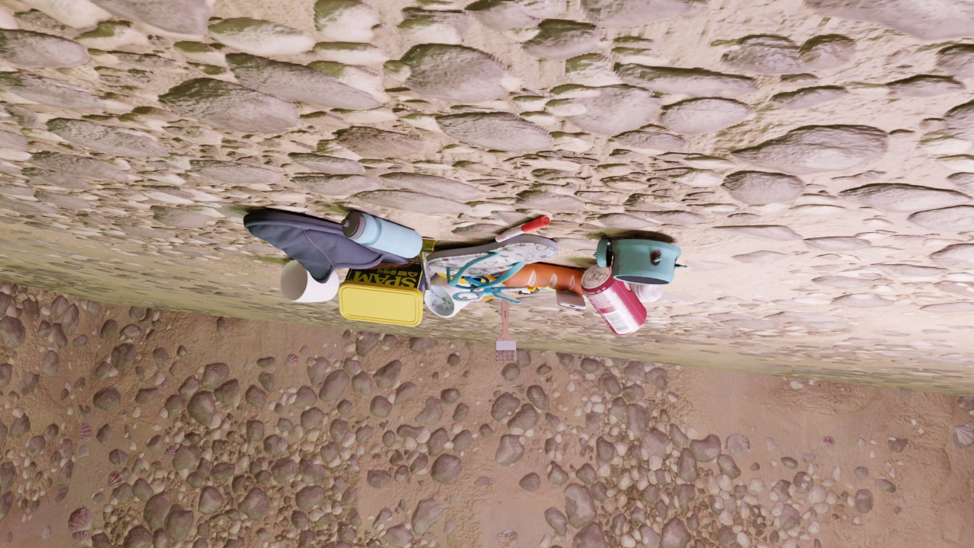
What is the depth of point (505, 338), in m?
1.533
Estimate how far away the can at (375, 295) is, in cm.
116.0
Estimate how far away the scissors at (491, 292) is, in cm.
111.7
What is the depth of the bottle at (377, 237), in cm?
94.9
